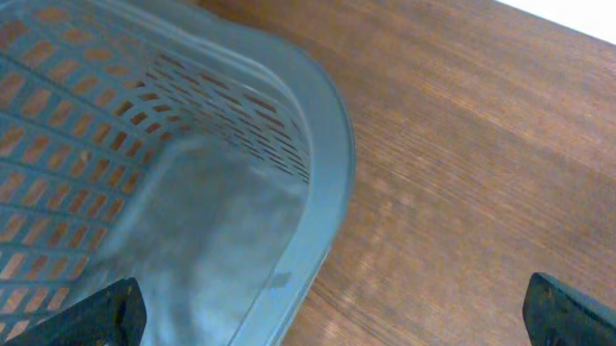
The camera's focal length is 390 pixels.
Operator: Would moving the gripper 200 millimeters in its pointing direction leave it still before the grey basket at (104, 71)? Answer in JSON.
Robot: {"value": true}
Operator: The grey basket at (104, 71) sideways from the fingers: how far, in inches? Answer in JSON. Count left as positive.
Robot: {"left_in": 7.9}
